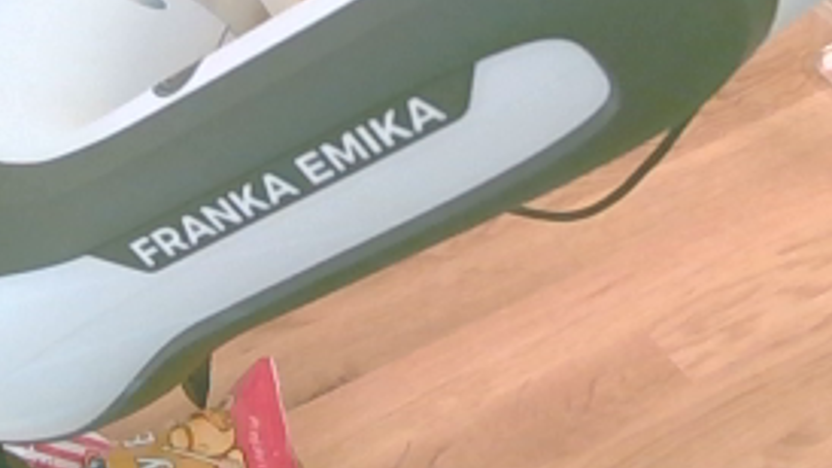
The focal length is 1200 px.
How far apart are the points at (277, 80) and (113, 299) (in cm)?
7.5
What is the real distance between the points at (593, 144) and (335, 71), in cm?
5.5
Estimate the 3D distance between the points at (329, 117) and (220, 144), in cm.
2.5
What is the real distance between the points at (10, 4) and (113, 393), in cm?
11.1
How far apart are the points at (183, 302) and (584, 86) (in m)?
0.110
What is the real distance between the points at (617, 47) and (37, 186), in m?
0.135
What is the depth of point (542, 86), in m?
0.237
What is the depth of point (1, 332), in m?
0.280
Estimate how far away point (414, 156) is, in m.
0.248
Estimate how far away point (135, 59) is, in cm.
32.2
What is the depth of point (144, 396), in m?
0.304
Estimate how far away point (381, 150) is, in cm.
24.7
